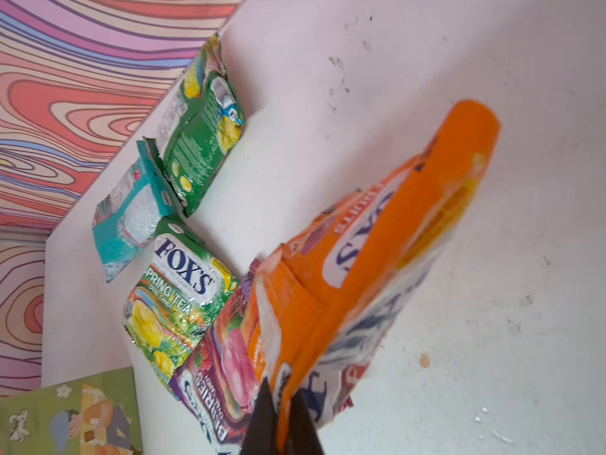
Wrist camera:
1. Please tell me the depth of point 191,4 as seen from the camera.
356 mm
2. Depth difference? point 251,232 vs. point 481,87.
91 mm
3. I need the actual distance from point 202,20 to point 481,87, not the on-screen one.
360 mm
4. Could you estimate how much farther point 202,20 is from the camera than point 352,381?
277 mm
5. Would you say point 113,340 lies more than 180 mm from where the camera is?
yep
6. How far from the camera would you say point 98,420 is?
308 mm
